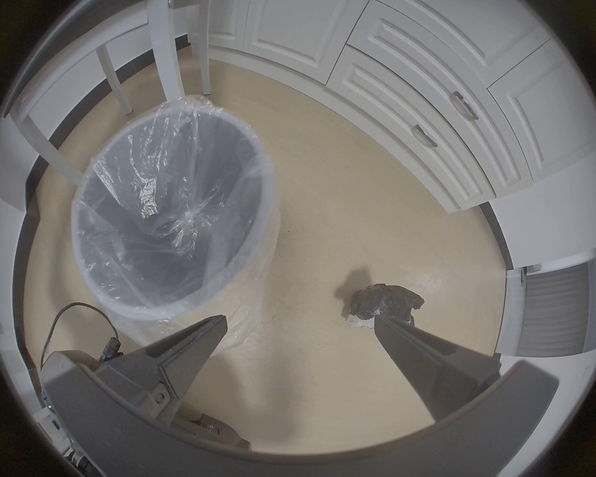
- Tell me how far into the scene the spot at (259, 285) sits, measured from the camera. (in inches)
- around 13.6 in
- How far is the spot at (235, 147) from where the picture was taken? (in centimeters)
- around 15.9 cm
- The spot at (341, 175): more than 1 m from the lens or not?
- no
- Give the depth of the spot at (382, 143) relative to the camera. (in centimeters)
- around 55.6 cm
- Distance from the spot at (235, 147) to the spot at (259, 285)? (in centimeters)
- around 27.7 cm
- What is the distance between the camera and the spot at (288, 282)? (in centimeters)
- around 36.3 cm
